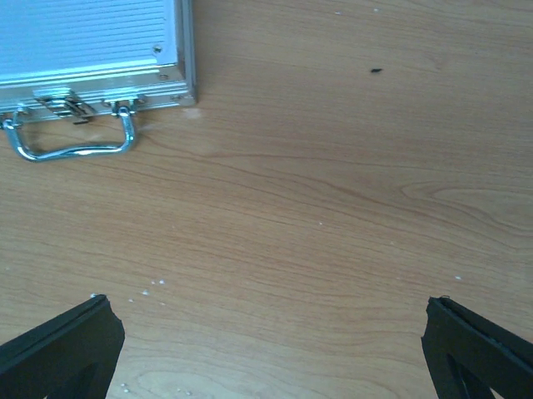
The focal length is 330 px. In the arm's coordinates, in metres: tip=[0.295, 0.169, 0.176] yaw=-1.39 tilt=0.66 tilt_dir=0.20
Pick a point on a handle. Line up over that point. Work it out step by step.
Handle: pixel (12, 125)
Spot straight below the gripper: (274, 286)
Gap right in the picture ≈ -0.215 m
Gap up in the picture ≈ 0.127 m
Picture right, in the arm's axes = (cos(yaw), sin(yaw)) = (cos(-1.39), sin(-1.39)) = (0.180, -0.984)
Picture up, in the arm's axes = (-sin(yaw), cos(yaw)) = (0.984, 0.180)
Move = gap right * picture right + gap up * picture up = -0.215 * (0.180, -0.984) + 0.127 * (0.984, 0.180) = (0.086, 0.234) m
Target = tip + move = (0.295, 0.169) + (0.086, 0.234) = (0.381, 0.403) m
Distance to move = sqrt(0.086^2 + 0.234^2) = 0.249 m
Lined up before the move (within 0.02 m)? 0.249 >= 0.02, so no
